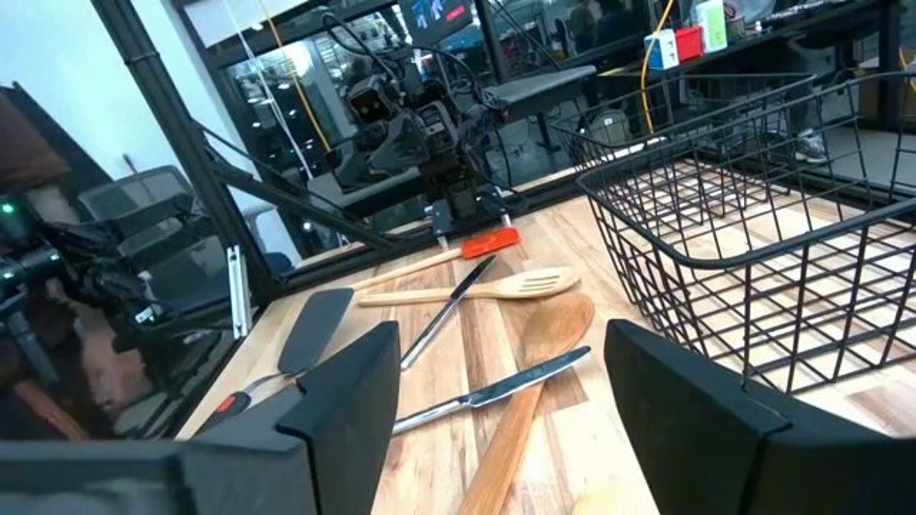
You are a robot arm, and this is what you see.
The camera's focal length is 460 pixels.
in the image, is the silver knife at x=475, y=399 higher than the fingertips no
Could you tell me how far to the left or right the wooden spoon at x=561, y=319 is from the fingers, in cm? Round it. right by 7
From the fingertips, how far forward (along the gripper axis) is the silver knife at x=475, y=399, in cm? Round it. 20
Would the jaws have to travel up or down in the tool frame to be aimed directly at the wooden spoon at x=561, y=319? down
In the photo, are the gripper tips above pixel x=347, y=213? no
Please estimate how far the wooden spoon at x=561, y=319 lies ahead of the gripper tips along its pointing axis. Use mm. 277
